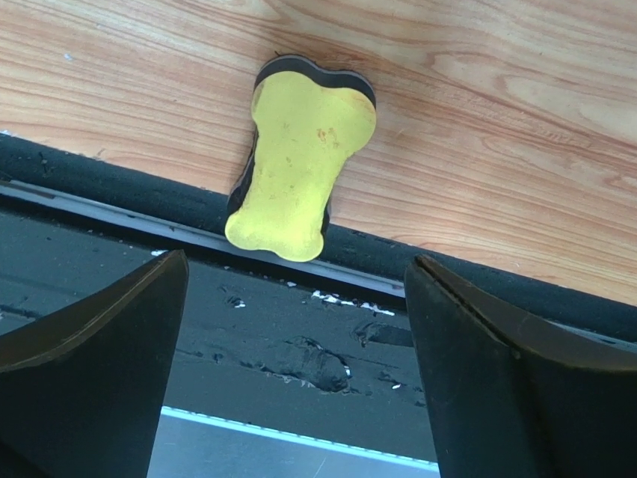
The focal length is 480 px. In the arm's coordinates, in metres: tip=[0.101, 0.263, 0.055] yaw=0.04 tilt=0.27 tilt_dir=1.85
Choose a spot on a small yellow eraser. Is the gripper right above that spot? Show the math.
Small yellow eraser: pixel (300, 169)
Spot straight below the gripper: (298, 214)
Gap right in the picture ≈ 0.001 m
Gap up in the picture ≈ 0.018 m
Picture right, in the arm's axes = (cos(yaw), sin(yaw)) = (cos(0.04), sin(0.04)) = (0.999, 0.040)
Picture up, in the arm's axes = (-sin(yaw), cos(yaw)) = (-0.040, 0.999)
Move = gap right × picture right + gap up × picture up = 0.001 × (0.999, 0.040) + 0.018 × (-0.040, 0.999) = (0.000, 0.018) m
Target = tip + move = (0.101, 0.263) + (0.000, 0.018) = (0.101, 0.281) m
Length of the move = √(0.000² + 0.018²) = 0.018 m
Lined up (within 0.02 m)? 0.018 < 0.02, so yes
